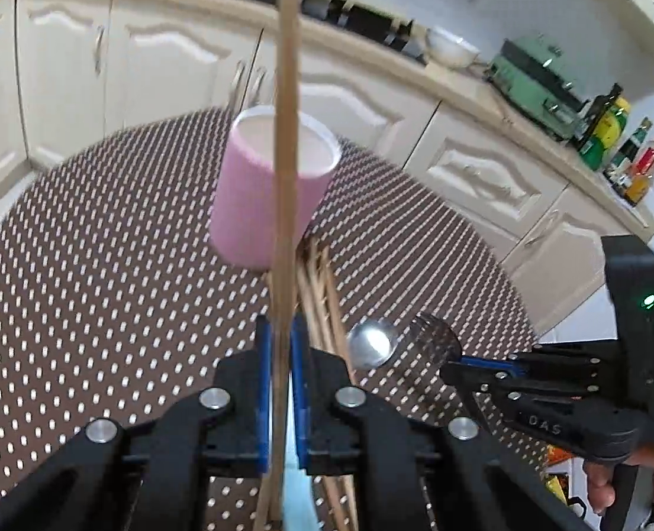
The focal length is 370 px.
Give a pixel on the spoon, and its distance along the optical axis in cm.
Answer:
[371, 342], 28.6 cm

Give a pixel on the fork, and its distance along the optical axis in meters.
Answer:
[434, 342], 0.320 meters

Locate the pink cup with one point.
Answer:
(267,200)

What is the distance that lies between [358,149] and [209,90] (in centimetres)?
47.1

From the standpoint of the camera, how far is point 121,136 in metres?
0.34

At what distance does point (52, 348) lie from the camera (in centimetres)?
18.6

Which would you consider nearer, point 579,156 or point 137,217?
point 137,217

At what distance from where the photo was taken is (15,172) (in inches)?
36.41

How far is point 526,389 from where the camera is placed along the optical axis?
186 millimetres

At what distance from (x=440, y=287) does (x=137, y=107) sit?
33.93 inches

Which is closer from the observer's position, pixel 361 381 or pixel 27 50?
pixel 361 381

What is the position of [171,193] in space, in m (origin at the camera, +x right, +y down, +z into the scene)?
(-0.144, -0.067, 0.314)

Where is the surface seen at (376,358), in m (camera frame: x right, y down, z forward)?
(0.040, 0.074, 0.283)

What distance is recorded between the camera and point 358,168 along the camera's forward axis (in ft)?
1.51

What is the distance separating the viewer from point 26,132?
88.9 cm

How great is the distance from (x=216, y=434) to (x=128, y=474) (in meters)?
0.02

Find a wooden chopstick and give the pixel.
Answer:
[286, 135]

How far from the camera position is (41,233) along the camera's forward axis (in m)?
0.23

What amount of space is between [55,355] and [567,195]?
1.03 metres

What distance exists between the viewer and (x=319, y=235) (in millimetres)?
351

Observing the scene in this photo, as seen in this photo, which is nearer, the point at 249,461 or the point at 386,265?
the point at 249,461
